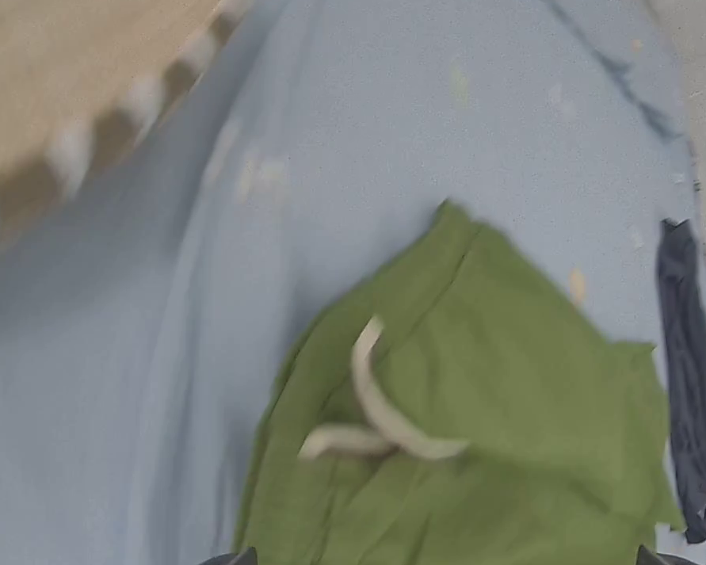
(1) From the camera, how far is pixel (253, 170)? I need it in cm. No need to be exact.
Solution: around 21 cm
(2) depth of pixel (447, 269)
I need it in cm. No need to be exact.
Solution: around 24 cm
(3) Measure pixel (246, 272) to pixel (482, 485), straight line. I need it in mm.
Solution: around 185 mm
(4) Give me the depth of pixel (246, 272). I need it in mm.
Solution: around 202 mm
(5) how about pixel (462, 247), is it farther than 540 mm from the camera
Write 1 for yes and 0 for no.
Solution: 0
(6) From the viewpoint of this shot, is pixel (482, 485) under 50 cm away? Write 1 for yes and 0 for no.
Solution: 1
